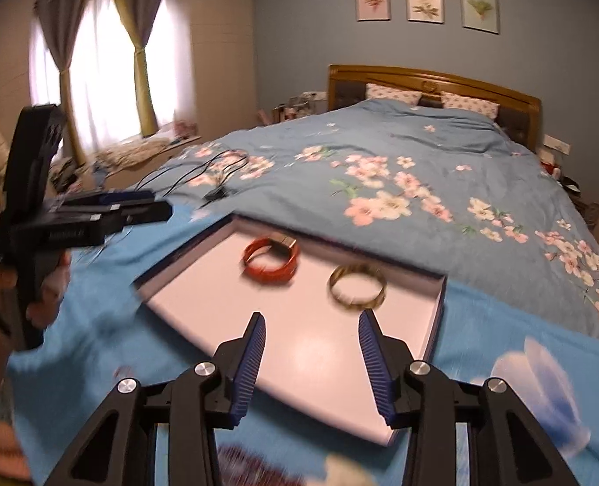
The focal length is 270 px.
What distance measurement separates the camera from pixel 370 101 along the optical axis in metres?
1.76

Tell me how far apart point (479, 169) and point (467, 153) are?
253 millimetres

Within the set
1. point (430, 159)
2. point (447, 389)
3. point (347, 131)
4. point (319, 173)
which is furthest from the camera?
point (347, 131)

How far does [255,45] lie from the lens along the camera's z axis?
92.09 inches

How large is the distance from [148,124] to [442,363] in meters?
2.73

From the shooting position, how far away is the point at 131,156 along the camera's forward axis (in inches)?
71.04

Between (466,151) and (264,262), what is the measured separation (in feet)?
4.31

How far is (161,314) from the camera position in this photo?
258 mm

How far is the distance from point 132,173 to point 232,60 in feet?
4.95

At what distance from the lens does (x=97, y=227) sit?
13.6 cm

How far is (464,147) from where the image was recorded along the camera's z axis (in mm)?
1188

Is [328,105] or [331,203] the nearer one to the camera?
[331,203]

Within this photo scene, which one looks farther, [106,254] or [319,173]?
[319,173]

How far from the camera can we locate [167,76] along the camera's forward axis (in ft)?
6.75

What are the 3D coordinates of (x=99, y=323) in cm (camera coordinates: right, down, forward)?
(-24.2, 9.4, 24.7)

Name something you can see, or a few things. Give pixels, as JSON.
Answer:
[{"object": "gold bangle", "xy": [356, 288]}]

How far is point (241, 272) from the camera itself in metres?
0.32

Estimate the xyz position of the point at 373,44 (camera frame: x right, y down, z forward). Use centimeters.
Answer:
(60.2, -169.0, 175.1)
